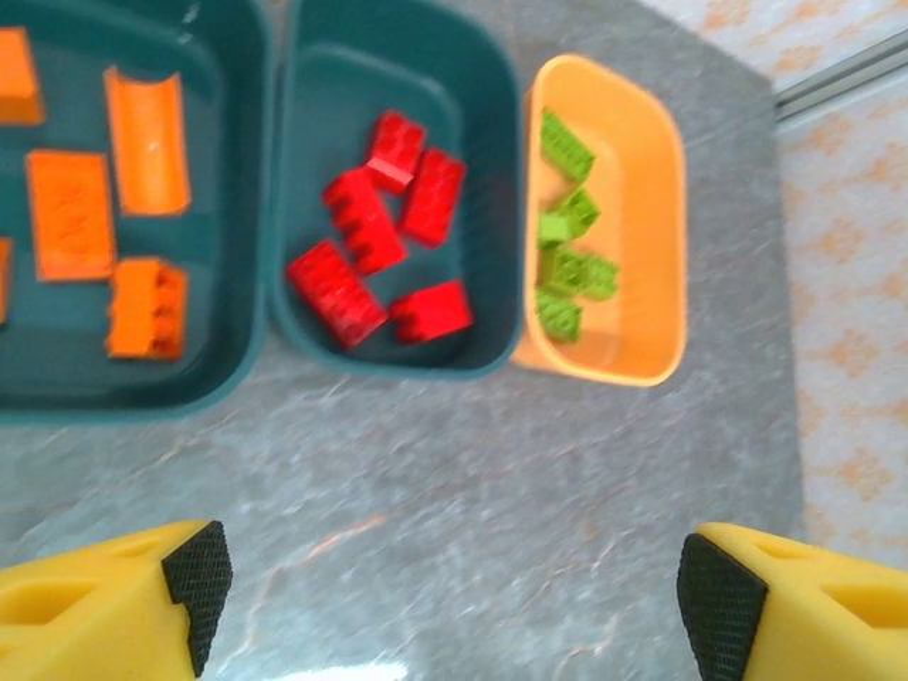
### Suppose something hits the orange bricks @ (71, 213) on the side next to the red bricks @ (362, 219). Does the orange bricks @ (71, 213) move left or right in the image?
Left.

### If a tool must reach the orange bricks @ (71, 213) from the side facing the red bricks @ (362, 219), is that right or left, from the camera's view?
Right.

